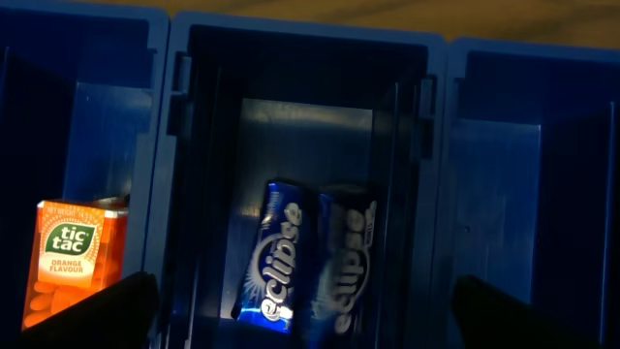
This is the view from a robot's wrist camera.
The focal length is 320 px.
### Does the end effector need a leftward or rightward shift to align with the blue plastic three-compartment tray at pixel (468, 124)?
Right.

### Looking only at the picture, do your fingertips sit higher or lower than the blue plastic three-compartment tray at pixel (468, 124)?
Lower.

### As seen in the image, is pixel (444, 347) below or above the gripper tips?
Below.

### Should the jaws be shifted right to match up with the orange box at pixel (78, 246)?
No.

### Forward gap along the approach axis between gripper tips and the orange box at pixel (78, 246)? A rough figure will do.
4 centimeters.

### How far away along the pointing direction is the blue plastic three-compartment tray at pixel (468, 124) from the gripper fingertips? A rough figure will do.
11 centimeters.

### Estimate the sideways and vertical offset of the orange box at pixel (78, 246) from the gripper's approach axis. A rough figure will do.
Left by 10 centimeters; down by 2 centimeters.

